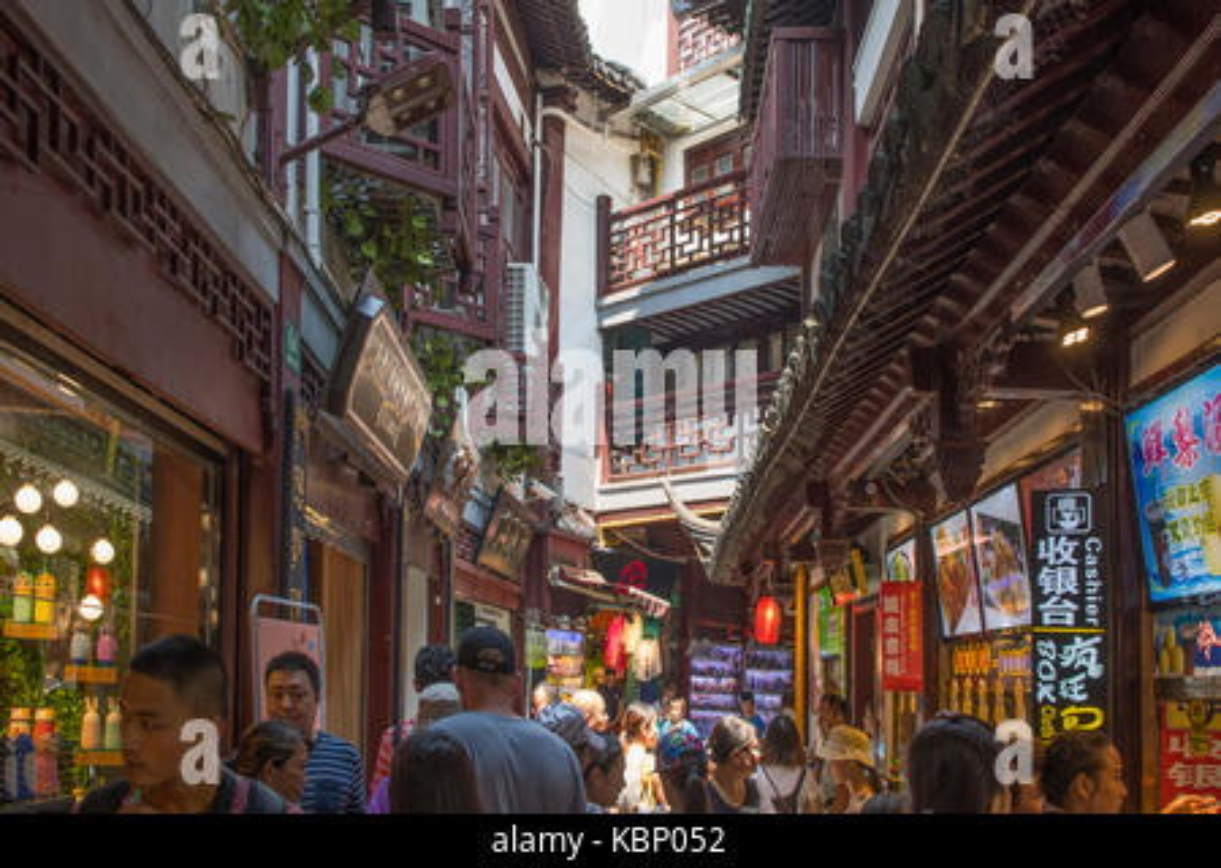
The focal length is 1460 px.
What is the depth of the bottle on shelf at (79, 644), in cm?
576.8
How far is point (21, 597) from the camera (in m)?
5.21
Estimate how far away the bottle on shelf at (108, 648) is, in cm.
606.8
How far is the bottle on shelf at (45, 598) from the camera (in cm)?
541.0
